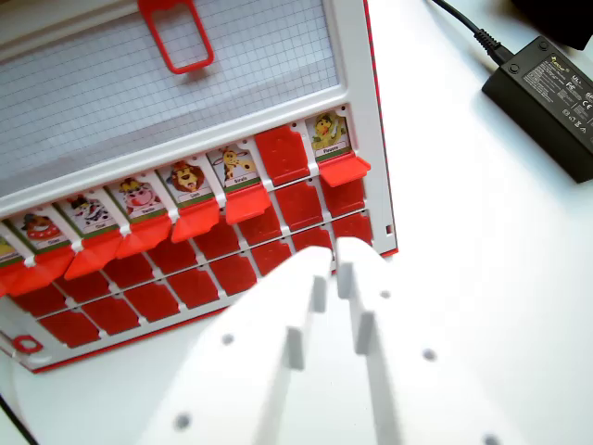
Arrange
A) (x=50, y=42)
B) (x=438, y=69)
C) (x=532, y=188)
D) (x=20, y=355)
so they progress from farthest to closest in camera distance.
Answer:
(x=438, y=69)
(x=532, y=188)
(x=20, y=355)
(x=50, y=42)

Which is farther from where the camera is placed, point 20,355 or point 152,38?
point 20,355

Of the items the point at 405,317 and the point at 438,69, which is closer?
the point at 405,317

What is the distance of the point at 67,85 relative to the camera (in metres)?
0.155

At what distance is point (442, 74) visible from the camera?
1.009ft

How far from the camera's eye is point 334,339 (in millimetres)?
251

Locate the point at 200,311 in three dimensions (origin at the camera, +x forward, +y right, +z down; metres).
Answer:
(0.249, -0.075, 0.078)

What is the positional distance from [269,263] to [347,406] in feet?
0.399

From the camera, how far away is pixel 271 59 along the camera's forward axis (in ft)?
0.554

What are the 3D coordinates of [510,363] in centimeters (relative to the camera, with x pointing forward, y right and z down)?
(23.6, 15.7, 11.3)

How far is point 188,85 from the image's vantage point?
0.547ft

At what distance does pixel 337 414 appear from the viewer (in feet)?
0.785

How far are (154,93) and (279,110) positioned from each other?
0.065 m

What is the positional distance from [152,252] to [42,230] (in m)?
0.064

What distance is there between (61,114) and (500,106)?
1.095ft

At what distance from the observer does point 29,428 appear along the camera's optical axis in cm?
24.4

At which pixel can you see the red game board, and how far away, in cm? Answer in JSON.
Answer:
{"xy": [357, 111], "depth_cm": 18.8}

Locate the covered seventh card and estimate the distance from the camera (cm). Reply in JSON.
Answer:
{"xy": [280, 153], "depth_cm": 19.3}

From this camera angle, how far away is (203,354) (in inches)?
2.31
